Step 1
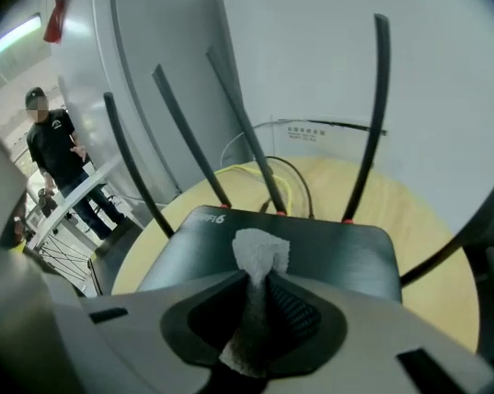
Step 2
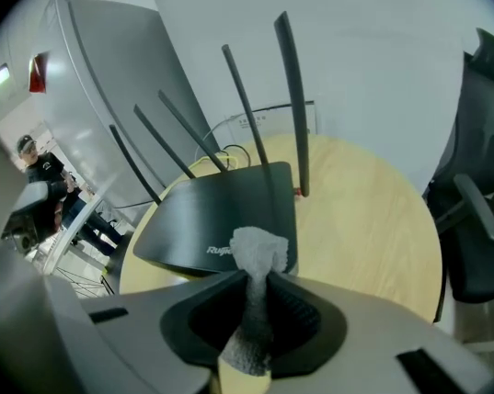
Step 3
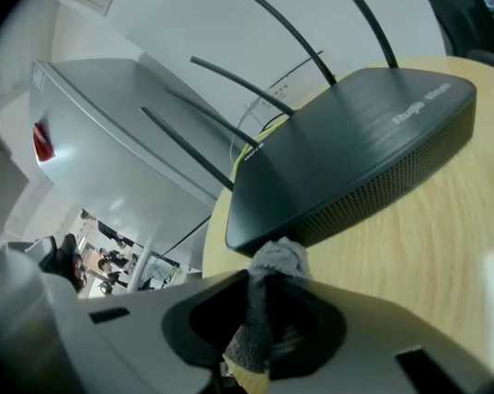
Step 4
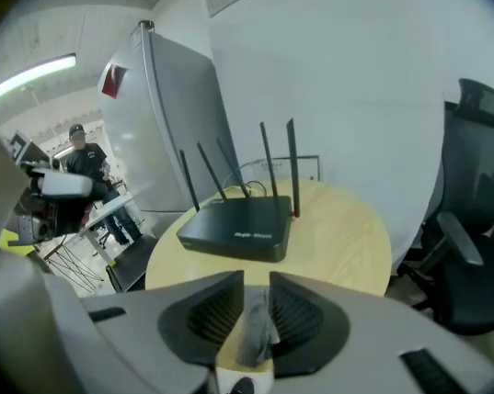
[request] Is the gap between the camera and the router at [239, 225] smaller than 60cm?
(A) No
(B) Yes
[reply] (B)
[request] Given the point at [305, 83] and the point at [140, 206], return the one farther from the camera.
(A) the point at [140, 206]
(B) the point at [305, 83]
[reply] (A)
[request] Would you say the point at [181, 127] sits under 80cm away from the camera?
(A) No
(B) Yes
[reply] (B)
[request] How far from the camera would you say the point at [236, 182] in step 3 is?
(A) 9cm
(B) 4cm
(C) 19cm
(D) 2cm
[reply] (C)
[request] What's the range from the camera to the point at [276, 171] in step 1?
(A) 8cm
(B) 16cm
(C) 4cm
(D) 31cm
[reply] (D)
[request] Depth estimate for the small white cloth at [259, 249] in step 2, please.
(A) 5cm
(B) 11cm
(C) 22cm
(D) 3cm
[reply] (B)
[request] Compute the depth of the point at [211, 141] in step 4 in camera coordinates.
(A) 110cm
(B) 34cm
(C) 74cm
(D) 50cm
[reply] (C)
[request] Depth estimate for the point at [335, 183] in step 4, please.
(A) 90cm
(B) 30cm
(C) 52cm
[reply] (C)
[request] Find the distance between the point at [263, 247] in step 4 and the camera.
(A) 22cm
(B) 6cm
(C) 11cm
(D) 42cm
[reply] (A)
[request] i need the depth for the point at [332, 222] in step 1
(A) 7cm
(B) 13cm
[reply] (B)
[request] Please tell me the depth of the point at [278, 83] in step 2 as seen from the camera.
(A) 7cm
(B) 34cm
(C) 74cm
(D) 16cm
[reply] (B)
